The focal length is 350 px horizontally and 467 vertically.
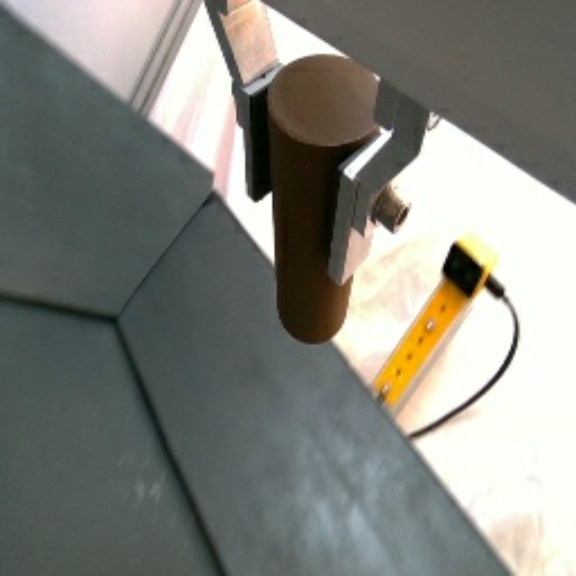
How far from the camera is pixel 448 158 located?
473mm

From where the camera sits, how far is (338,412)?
0.377 metres

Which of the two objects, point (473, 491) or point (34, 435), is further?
point (473, 491)

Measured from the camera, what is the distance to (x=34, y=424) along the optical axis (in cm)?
27.3

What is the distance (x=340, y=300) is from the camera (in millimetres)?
168

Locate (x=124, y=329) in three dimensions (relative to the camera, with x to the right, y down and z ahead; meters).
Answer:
(-0.187, 0.035, 0.420)

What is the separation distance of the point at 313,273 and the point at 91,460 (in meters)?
0.242

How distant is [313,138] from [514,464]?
1.198ft

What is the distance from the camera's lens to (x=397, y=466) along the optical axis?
0.350 meters

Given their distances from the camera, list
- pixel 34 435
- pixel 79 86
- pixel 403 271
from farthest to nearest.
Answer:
pixel 403 271 → pixel 79 86 → pixel 34 435

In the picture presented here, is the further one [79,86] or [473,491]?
[79,86]

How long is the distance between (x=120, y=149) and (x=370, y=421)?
0.382m

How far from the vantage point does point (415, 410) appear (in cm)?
46.9

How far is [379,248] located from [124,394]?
35.8 centimetres

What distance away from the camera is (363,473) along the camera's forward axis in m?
0.344

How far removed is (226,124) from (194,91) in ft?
0.414

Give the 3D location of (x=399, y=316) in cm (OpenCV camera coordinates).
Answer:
(16.4, 2.7, 48.9)

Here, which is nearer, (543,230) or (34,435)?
(34,435)

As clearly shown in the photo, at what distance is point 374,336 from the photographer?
502mm

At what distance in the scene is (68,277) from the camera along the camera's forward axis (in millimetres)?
378

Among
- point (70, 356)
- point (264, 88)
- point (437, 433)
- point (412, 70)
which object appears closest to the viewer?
point (412, 70)

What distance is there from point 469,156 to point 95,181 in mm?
469

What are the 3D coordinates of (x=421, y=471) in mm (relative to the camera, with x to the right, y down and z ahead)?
(140, 135, 349)
